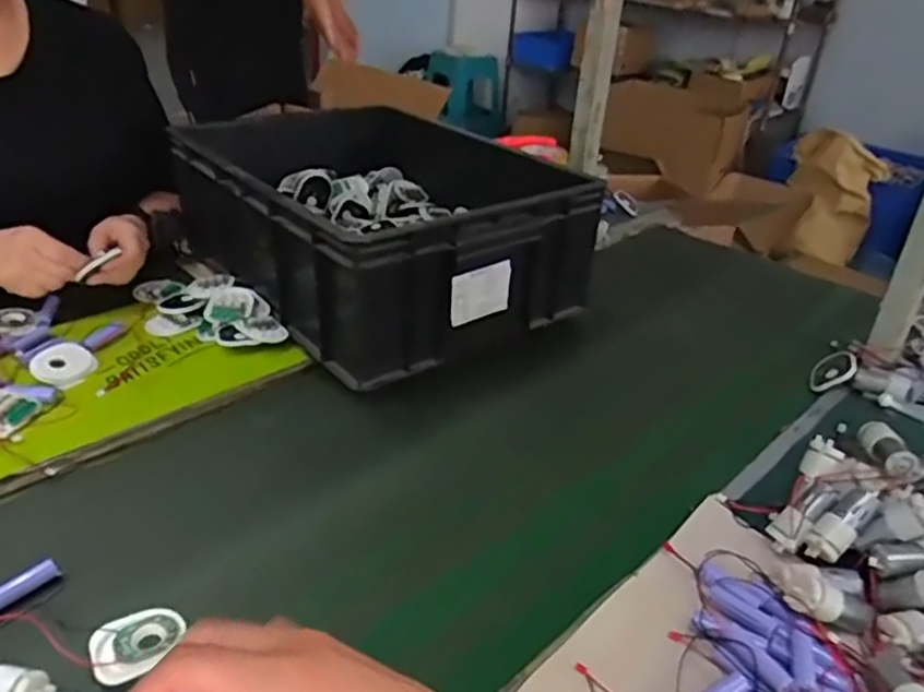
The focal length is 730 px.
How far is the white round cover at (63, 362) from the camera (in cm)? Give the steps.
Opposite edges: (27, 365), (98, 365)
True size ~ 7.2 cm
Size in pixels = 98 - 27 = 71 px
Distance = focal length * true size / size in pixels = 730 * 7.2 / 71 = 74.0 cm
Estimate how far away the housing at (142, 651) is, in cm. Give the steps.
Opposite edges: (89, 661), (187, 625)
True size ~ 6.9 cm
Size in pixels = sqrt((187 - 89)**2 + (661 - 625)**2) = 104 px
Distance = focal length * true size / size in pixels = 730 * 6.9 / 104 = 48.4 cm
